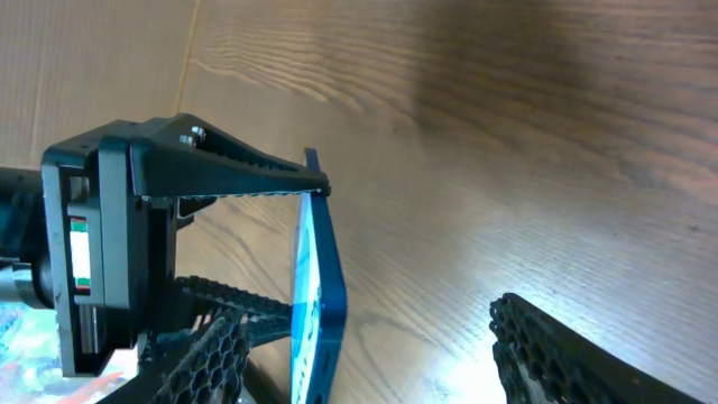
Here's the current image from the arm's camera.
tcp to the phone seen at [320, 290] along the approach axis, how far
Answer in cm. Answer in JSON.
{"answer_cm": 1.2}
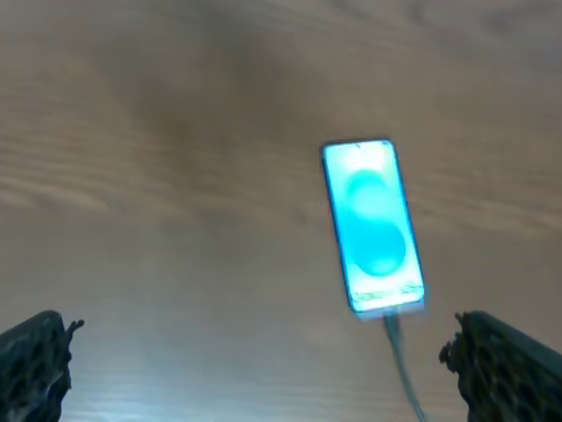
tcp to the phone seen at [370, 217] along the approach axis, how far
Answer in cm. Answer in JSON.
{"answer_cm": 27.5}
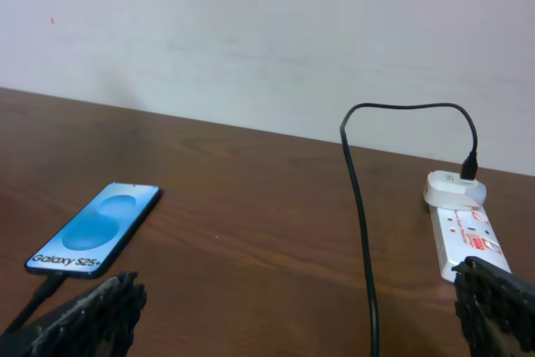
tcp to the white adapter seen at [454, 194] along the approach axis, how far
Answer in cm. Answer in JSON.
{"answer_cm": 28.2}
